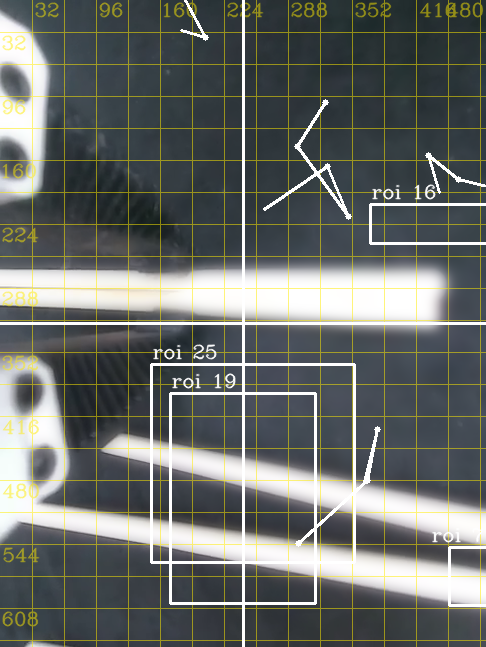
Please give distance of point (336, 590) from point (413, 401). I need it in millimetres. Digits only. 45
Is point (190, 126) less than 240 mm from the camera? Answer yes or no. Yes.
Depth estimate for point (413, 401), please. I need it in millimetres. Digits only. 97
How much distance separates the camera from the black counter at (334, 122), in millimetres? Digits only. 109
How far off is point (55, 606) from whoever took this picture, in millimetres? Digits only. 143
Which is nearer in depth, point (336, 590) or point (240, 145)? point (336, 590)
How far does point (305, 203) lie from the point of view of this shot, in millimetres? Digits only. 112
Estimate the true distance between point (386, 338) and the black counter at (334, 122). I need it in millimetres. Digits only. 53
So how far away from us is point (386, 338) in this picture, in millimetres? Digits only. 101
